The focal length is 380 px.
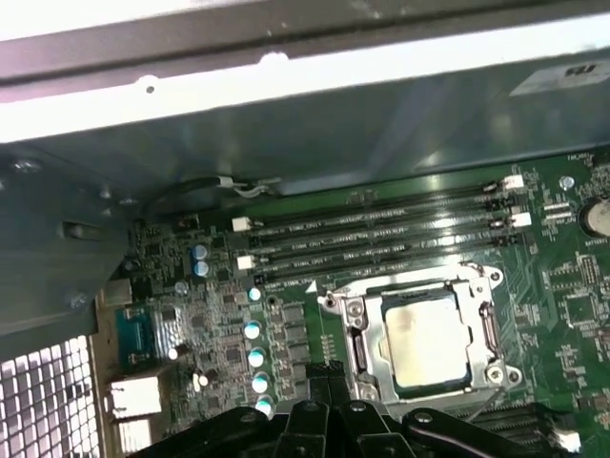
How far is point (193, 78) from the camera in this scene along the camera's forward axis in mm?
68

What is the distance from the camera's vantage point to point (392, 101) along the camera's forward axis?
0.361ft

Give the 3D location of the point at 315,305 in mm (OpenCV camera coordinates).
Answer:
(7, 41, 212)

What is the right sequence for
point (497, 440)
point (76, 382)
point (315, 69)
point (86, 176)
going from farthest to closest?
point (76, 382), point (86, 176), point (497, 440), point (315, 69)

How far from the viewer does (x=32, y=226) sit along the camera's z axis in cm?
11.1

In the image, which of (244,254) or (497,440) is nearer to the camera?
(497,440)

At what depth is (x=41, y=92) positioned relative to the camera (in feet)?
0.222

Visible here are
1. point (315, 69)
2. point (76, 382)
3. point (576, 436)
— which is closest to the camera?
point (315, 69)

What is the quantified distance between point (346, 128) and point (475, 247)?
0.414ft

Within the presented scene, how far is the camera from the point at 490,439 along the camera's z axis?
0.098 meters

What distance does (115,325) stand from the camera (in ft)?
0.647

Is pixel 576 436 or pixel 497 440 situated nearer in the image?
pixel 497 440

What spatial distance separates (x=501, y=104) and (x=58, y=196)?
0.487 feet

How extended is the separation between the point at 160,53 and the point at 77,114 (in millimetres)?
19

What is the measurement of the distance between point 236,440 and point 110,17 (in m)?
0.101

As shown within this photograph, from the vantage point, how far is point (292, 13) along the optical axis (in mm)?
68

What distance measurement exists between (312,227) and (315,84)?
14.8cm

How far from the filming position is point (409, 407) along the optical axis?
0.203 m

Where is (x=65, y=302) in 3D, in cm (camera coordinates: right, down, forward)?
(-8.9, 2.6, 14.1)

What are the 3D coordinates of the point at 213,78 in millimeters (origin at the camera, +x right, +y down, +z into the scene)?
(-16, -28, 68)

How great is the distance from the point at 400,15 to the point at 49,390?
172mm

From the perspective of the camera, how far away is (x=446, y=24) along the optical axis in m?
0.069

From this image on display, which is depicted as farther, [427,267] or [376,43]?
[427,267]
